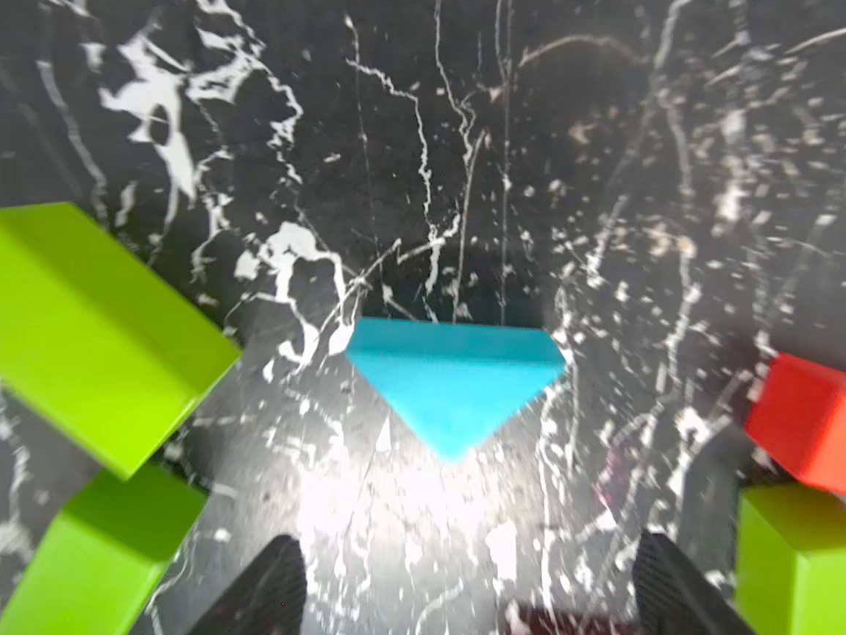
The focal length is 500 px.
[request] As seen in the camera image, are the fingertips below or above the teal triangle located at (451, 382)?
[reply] below
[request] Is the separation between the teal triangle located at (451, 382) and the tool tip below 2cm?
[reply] nope
